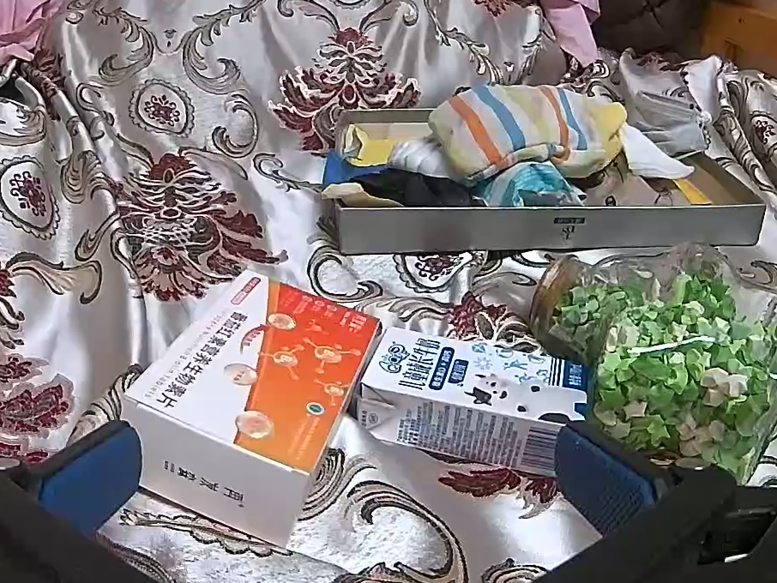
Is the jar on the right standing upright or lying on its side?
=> The jar is lying on its side.
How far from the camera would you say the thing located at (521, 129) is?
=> around 46.6 cm
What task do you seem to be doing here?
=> Sorting or tidying household items
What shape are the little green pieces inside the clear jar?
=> They are shaped like small, puffy stars.
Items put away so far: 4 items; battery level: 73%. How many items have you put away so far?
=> 4 items
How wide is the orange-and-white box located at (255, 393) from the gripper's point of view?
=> around 7.4 cm
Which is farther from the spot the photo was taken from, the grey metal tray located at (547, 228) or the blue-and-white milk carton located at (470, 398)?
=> the grey metal tray
